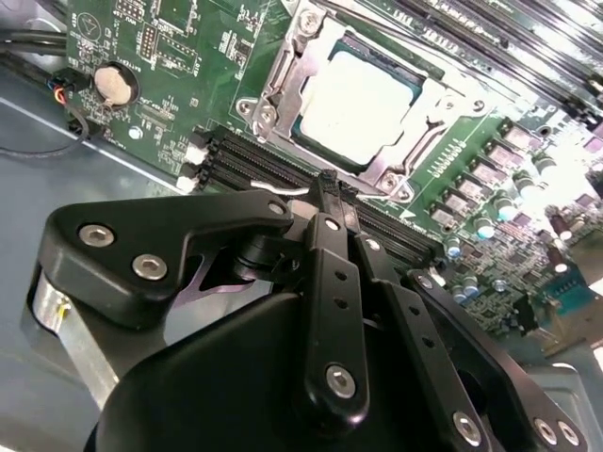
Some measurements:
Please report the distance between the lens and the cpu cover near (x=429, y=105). About 16.2 cm from the camera.
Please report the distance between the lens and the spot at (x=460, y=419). About 6.5 cm from the camera.
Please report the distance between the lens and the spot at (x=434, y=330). About 8.9 cm from the camera.
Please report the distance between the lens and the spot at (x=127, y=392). About 5.3 cm from the camera.
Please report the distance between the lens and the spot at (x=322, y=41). About 15.6 cm from the camera.
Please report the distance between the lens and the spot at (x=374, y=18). About 15.1 cm from the camera.
